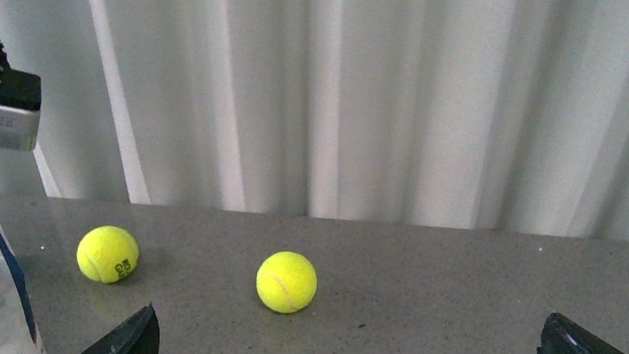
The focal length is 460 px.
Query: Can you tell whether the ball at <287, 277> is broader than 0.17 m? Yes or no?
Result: No.
